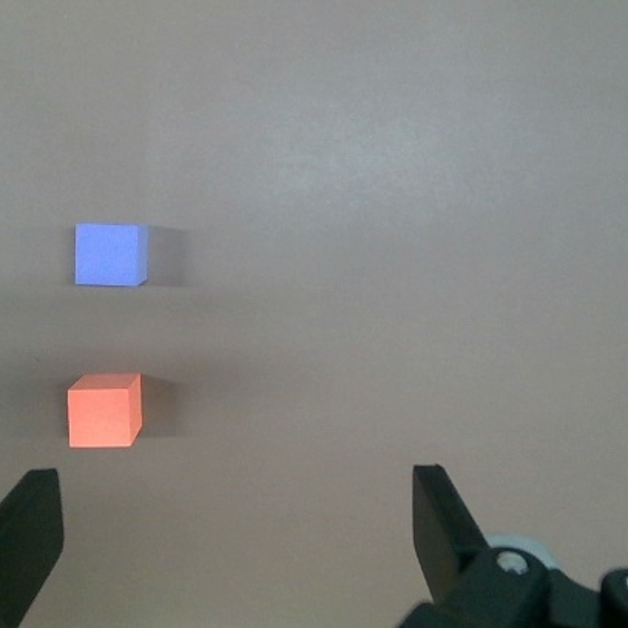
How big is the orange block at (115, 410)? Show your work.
Actual size ≈ 7.3 cm
Edges: (68, 410), (141, 410)
Size in the image = 141 - 68 = 73 px
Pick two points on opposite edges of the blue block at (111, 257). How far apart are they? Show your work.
Actual size ≈ 6.0 cm
Edges: (111, 224), (111, 286)
Size in the image = 286 - 224 = 62 px
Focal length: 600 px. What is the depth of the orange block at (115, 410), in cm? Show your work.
Distance = focal length * actual size / size in the image = 600 * 7.3 / 73 = 60.0 cm
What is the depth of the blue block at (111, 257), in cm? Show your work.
Distance = focal length * actual size / size in the image = 600 * 6.0 / 62 = 58.1 cm
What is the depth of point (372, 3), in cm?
62.8
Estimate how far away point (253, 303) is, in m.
0.655
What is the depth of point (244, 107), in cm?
63.5
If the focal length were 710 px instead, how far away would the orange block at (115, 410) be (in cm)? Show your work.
Distance = focal length * actual size / size in the image = 710 * 7.3 / 73 = 71.0 cm
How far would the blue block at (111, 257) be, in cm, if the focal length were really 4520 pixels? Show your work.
Distance = focal length * actual size / size in the image = 4520 * 6.0 / 62 = 437.4 cm
